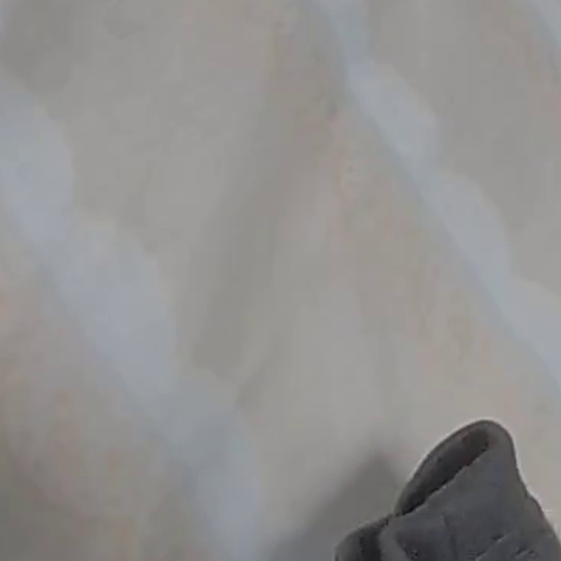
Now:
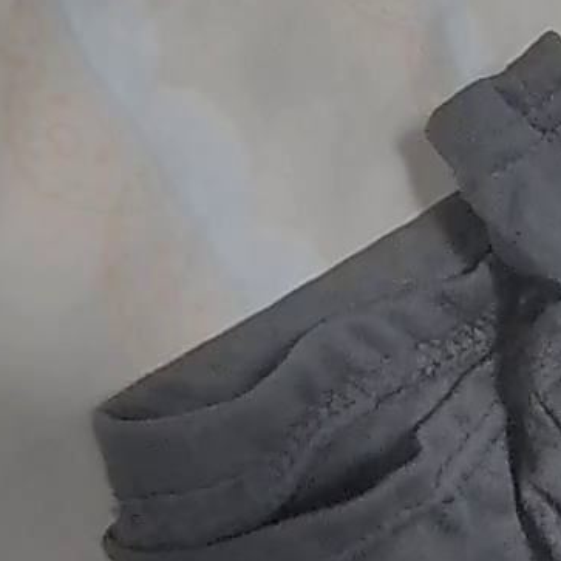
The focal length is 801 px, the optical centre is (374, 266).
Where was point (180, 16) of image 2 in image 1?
out of view
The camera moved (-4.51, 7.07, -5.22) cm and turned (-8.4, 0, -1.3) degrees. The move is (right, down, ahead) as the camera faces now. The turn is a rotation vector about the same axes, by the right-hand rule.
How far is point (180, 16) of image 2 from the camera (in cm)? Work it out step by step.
Same point in image 1: out of view, so can't triangulate
Depth ≈ 13.8 cm
